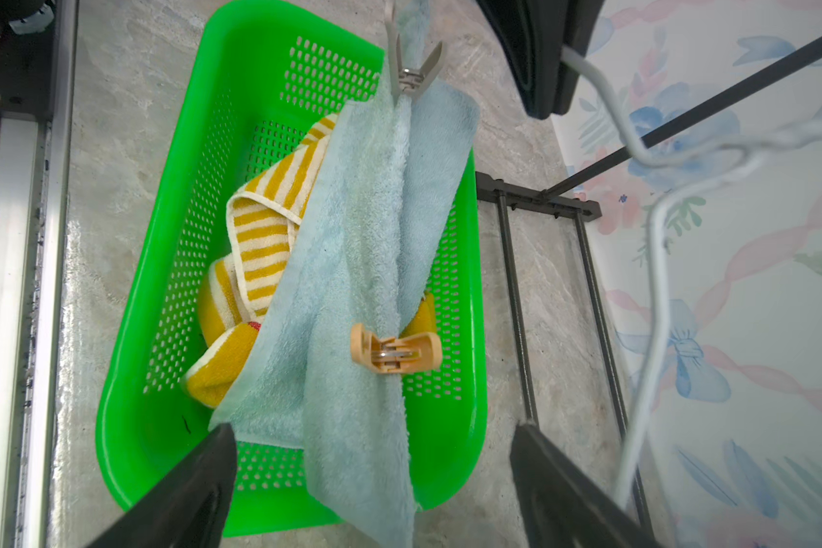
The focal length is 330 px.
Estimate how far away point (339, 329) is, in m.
0.221
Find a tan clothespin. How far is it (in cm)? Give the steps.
Position in the image: (413, 354)
Opposite edges: (350, 346), (442, 357)
Size in the image = √((442 − 350)² + (357 − 346)²) = 93 px
True size ≈ 4.0 cm
Distance = focal length × true size ÷ size in the image = 330 × 4.0 ÷ 93 = 14.2 cm
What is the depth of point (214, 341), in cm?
25.9
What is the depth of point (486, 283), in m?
0.451
